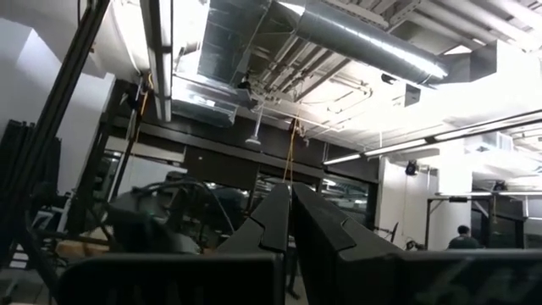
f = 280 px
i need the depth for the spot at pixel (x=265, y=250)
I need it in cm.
5.8 centimeters or so.
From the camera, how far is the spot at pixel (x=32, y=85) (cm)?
Approximately 343.5 centimeters.
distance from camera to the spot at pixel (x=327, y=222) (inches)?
About 2.8 inches from the camera.
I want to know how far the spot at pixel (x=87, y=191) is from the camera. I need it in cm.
The depth is 226.7 centimeters.
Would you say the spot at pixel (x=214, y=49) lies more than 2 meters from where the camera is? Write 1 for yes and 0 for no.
1
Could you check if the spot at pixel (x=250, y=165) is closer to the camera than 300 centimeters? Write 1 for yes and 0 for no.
0
